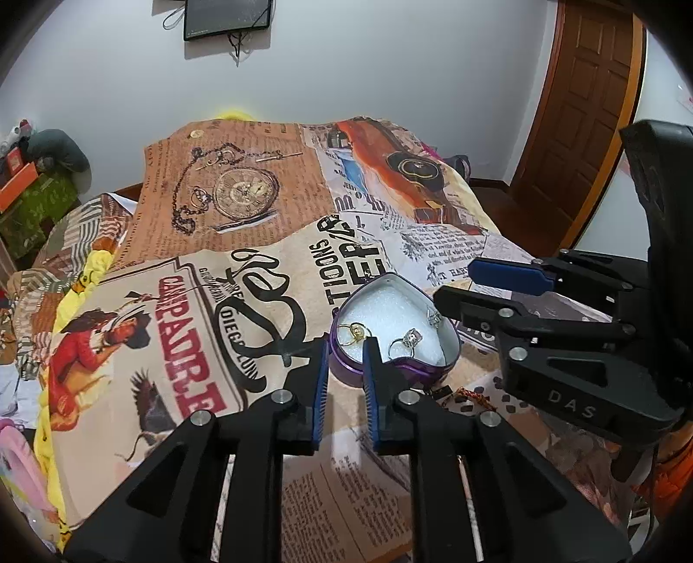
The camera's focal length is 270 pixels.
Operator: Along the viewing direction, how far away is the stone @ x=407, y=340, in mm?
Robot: It's about 192 mm away.
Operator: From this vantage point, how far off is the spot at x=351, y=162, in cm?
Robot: 59.1 cm from the camera.
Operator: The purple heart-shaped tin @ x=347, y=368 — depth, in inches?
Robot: I'd estimate 6.8 in.
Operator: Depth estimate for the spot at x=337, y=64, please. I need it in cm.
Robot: Somewhere near 101.0 cm.
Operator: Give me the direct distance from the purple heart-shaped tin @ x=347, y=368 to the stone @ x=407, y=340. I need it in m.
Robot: My estimate is 0.051 m.
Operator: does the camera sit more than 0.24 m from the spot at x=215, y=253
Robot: yes
